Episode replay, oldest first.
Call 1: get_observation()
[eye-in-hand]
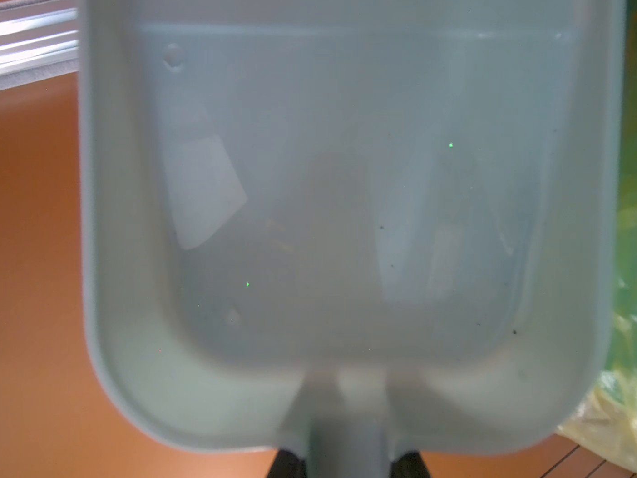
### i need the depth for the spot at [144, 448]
Maybe 32.4 centimetres.

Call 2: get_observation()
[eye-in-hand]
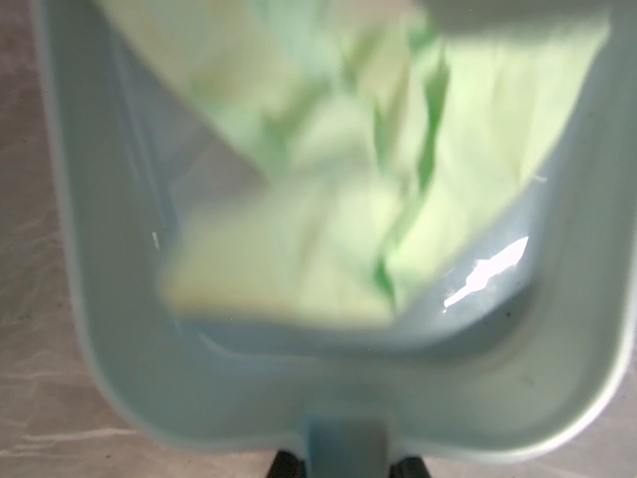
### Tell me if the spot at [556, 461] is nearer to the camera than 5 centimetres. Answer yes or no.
no

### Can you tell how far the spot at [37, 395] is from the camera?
About 11.1 centimetres.

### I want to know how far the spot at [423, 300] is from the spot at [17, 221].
The distance is about 11.8 centimetres.

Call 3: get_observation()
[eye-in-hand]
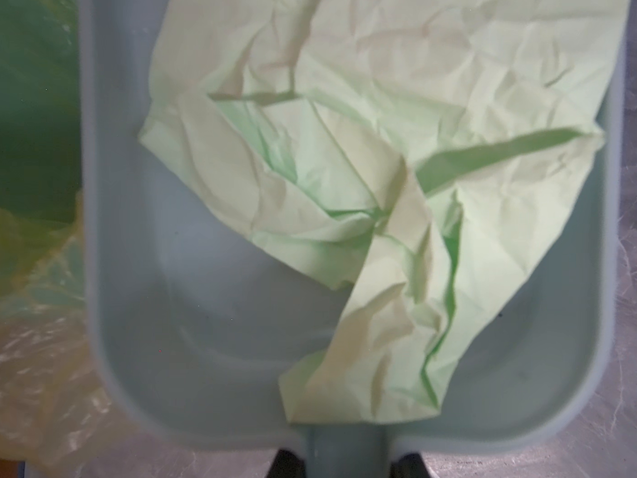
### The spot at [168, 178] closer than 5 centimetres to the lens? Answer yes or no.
no

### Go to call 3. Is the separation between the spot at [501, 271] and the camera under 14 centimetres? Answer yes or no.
yes

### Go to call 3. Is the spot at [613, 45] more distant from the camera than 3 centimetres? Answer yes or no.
yes

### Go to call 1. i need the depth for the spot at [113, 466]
The spot at [113, 466] sits about 31.9 centimetres away.

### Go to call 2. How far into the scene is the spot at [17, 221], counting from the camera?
Close to 9.6 centimetres.

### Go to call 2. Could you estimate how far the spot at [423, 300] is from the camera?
Somewhere near 8.5 centimetres.

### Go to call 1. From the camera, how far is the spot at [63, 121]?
Estimated at 35.8 centimetres.

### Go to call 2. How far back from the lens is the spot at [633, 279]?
Depth: 7.7 centimetres.

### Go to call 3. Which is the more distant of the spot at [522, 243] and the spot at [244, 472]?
The spot at [244, 472] is the more distant one.

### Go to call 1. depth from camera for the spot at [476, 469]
I'd estimate 33.2 centimetres.

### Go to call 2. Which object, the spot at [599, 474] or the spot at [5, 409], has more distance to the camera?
The spot at [5, 409], it's more distant.

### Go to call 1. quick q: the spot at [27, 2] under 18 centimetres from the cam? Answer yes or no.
no

